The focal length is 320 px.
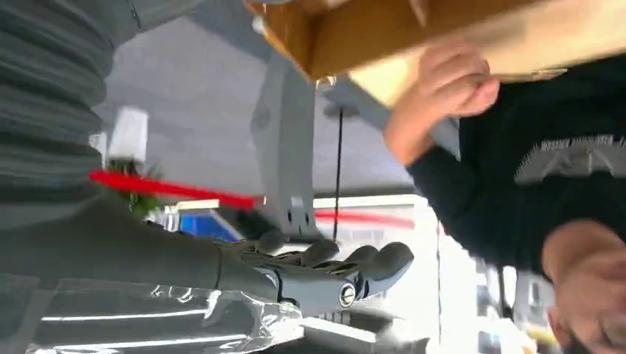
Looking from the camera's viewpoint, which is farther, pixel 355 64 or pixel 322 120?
pixel 322 120

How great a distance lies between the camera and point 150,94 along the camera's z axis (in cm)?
234.0

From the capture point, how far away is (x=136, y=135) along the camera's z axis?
2629 mm

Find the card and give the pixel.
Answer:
[538, 75]

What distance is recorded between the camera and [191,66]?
1.964 metres

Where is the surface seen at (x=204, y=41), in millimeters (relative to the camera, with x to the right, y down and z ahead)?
(-591, -744, 1714)

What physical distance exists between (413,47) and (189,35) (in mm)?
1750

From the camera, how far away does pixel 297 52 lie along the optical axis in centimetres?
25.0

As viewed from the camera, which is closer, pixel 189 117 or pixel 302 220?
pixel 302 220

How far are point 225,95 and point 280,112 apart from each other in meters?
1.215

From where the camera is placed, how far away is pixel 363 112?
2593 mm

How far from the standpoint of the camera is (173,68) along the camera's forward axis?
6.506 ft

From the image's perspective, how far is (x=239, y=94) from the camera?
2.328 m

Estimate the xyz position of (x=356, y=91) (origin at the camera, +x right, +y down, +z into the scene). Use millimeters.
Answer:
(305, -616, 2246)

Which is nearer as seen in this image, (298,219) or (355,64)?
(355,64)

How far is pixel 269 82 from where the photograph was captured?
138.1 centimetres

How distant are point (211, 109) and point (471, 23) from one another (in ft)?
8.640

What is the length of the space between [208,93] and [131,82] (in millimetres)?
512
